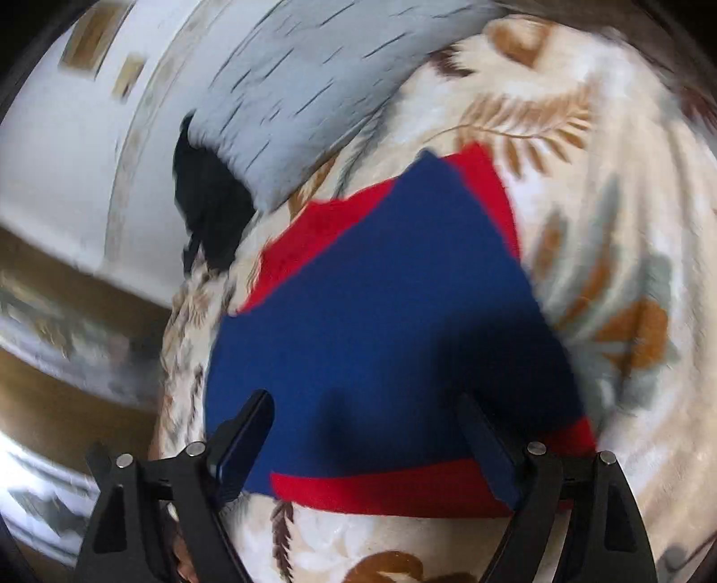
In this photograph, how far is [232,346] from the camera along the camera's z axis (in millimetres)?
328

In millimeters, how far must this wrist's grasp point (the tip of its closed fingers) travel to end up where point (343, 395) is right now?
42

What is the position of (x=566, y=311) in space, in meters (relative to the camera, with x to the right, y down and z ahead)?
(0.093, -0.002, 0.100)

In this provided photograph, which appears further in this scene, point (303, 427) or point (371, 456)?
point (303, 427)

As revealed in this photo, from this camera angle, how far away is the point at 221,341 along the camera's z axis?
1.196ft

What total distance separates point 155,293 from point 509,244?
1634 millimetres

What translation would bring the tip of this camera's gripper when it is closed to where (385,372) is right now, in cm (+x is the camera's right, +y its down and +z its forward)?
(1.1, -0.4, 2.3)

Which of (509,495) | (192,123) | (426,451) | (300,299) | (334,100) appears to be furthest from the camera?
(192,123)

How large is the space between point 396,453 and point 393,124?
358mm

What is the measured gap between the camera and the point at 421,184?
7.49 inches

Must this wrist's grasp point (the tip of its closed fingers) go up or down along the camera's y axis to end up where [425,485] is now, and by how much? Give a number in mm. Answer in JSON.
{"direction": "down", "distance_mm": 43}

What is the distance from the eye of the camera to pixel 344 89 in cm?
29.5

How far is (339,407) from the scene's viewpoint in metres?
0.164

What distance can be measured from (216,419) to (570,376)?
1.164 feet

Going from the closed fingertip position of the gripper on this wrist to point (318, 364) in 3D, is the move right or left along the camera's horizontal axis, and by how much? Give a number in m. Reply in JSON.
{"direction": "left", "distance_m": 0.033}

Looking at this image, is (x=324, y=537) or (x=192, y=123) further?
(x=192, y=123)

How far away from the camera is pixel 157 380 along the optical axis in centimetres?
108.8

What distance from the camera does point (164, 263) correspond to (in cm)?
111.3

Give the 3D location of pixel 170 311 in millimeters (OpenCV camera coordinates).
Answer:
(-1063, -20, 1260)

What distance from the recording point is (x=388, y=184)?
233 millimetres

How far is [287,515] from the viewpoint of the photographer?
0.177 m

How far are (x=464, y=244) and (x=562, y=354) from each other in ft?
0.267

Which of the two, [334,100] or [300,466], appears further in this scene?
[334,100]

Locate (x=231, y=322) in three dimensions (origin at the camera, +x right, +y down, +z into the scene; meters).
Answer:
(-0.191, 0.010, 0.367)

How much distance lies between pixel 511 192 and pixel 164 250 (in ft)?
4.585

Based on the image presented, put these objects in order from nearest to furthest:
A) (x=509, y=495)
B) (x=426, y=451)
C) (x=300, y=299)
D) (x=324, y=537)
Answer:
1. (x=509, y=495)
2. (x=426, y=451)
3. (x=324, y=537)
4. (x=300, y=299)

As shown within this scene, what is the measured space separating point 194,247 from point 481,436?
1.147m
